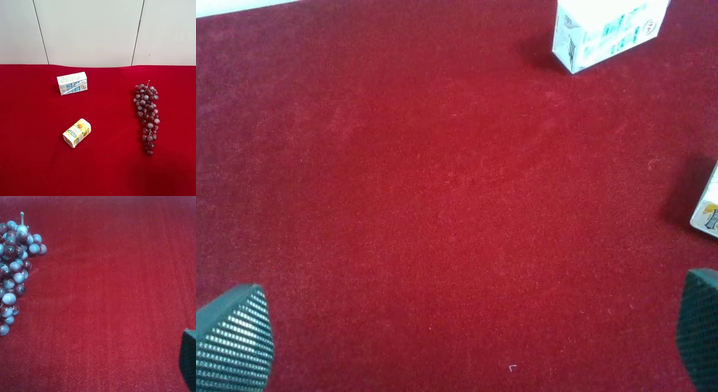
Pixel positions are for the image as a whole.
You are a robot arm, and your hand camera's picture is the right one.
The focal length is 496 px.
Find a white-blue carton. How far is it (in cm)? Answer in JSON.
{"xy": [608, 29], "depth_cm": 48.4}
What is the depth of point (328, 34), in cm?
57.5
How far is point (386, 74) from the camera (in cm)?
53.2
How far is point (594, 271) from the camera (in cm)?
39.0
